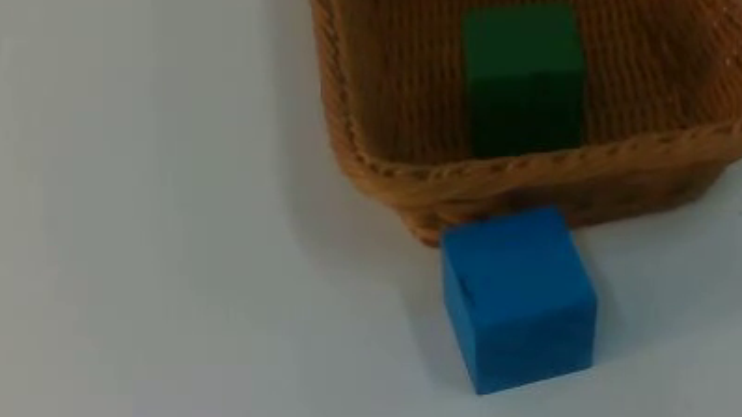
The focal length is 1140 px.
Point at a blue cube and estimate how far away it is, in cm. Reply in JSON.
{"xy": [517, 300], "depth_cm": 42.7}
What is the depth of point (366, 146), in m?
0.462
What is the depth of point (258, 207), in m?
0.530
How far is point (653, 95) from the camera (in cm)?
54.4
